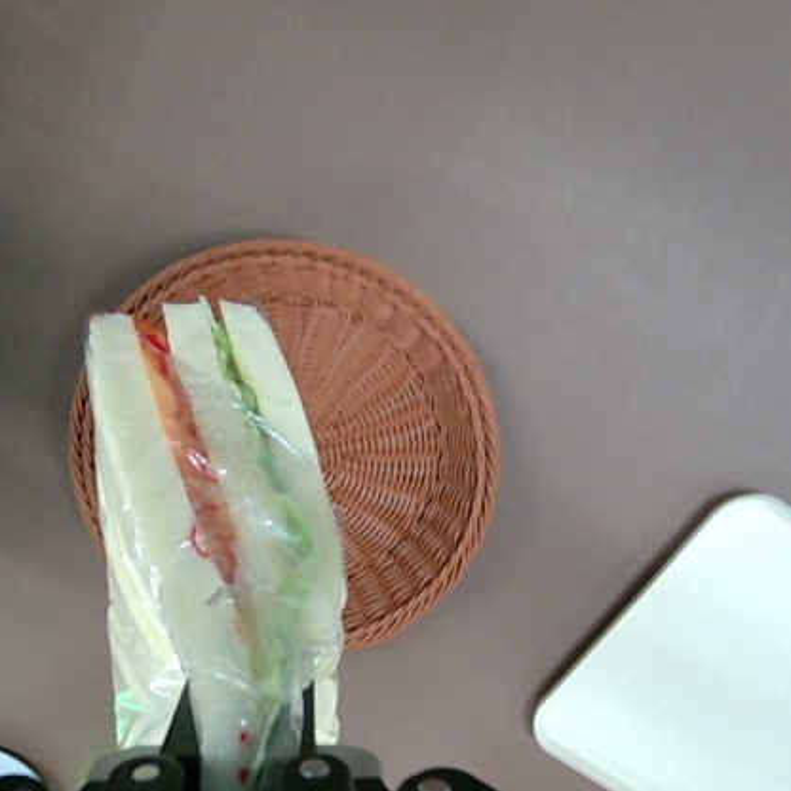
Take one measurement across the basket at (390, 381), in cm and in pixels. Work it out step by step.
Real span ≈ 26.9 cm
Edges: (237, 243), (461, 575)
Apparent span = √((461 − 237)² + (575 − 243)²) = 400 px
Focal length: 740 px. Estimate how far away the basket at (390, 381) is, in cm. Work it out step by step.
Distance = focal length × real span ÷ apparent span = 740 × 26.9 ÷ 400 = 49.8 cm
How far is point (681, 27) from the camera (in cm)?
45.7
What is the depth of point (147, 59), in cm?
48.3
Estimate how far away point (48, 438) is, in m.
0.568
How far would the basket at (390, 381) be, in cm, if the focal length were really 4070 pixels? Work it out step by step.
Distance = focal length × real span ÷ apparent span = 4070 × 26.9 ÷ 400 = 273.7 cm
